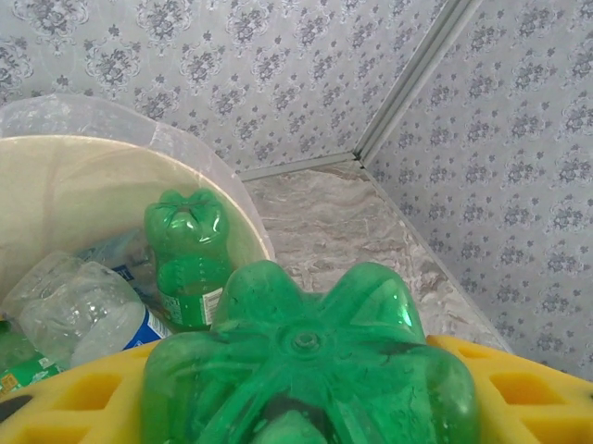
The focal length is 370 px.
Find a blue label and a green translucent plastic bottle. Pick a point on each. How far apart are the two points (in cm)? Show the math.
Blue label: pixel (151, 330), depth ~ 23.8 cm
Green translucent plastic bottle: pixel (295, 365), depth ~ 6.3 cm
Offset in the image plane ~ 10.8 cm
Depth offset = 23.8 - 6.3 = 17.5 cm
Total distance = sqrt(offset in the image plane**2 + depth offset**2) = sqrt(10.8**2 + 17.5**2) = 20.6 cm
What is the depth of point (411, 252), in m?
0.780
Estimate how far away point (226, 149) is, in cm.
68.6
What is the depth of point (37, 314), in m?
0.236
